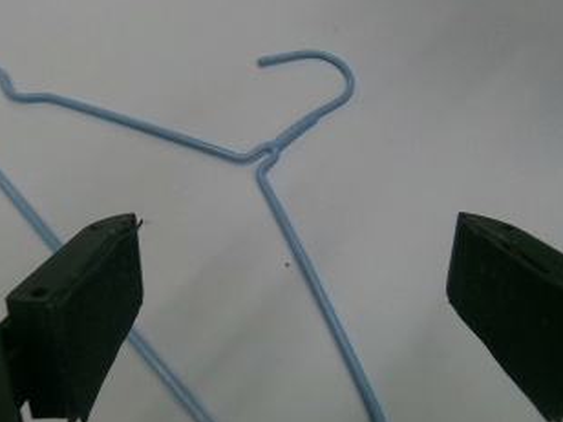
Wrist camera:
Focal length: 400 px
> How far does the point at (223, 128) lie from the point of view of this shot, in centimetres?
22.4 cm
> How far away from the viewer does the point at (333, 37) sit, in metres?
0.269 m
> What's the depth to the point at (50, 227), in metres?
0.186 m
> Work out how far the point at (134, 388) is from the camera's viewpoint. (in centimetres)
15.7 cm
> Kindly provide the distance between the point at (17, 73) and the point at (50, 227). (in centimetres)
11.3 cm
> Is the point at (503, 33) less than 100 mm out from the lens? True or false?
false
